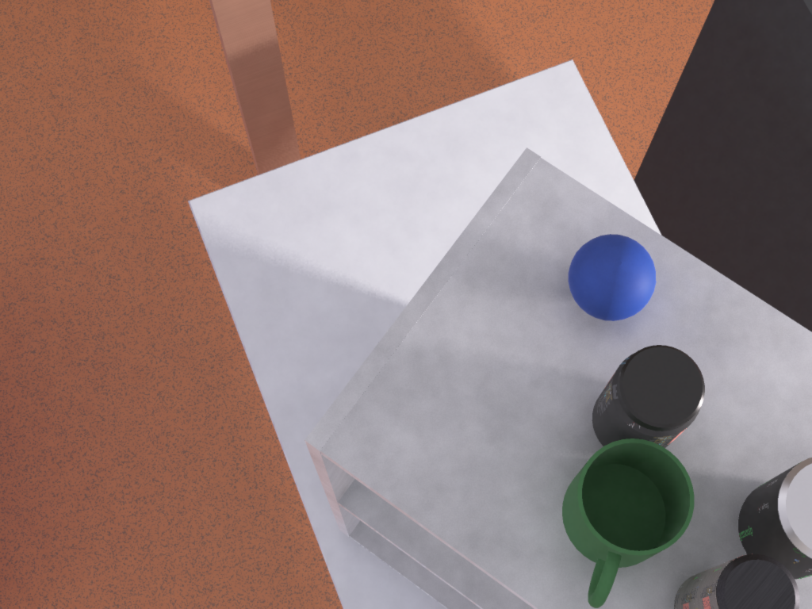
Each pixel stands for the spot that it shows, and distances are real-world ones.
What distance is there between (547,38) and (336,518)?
1563mm

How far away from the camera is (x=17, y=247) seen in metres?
2.454

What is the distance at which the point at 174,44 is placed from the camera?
8.528ft

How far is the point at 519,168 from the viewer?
99.8 centimetres

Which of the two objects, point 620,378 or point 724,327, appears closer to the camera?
point 620,378

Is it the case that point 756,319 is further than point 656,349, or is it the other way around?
point 756,319

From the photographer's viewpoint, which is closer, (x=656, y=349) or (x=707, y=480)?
(x=656, y=349)

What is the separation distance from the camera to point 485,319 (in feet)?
3.143

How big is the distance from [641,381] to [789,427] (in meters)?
0.179

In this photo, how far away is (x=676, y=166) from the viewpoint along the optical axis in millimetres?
2028

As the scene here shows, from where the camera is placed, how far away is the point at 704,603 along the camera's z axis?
79.6cm

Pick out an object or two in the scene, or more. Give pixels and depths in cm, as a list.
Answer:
- mug (626, 508): 90.8 cm

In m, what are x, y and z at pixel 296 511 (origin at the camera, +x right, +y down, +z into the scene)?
(-0.208, 0.395, 2.290)

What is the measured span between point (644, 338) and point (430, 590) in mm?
569

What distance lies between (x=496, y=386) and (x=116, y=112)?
1.809 meters

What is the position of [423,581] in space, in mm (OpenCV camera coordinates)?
(20, 325, 1408)

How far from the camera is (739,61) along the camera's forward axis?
5.472 ft

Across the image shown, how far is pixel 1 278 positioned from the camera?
2.433m
